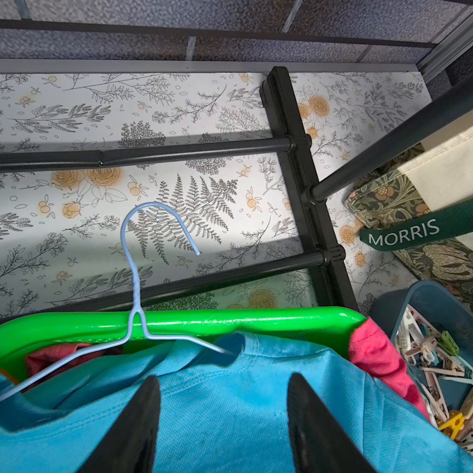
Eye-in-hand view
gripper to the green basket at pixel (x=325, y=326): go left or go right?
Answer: right
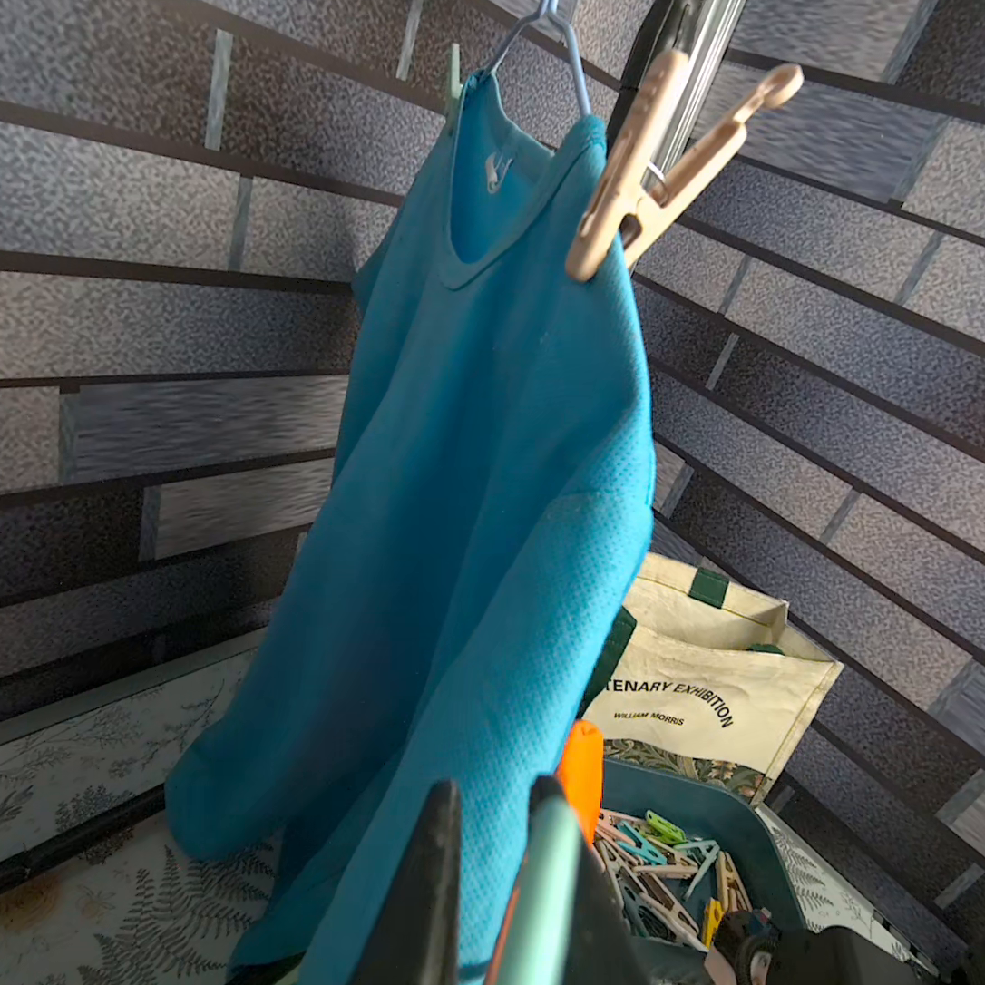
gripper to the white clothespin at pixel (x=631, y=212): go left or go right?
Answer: right
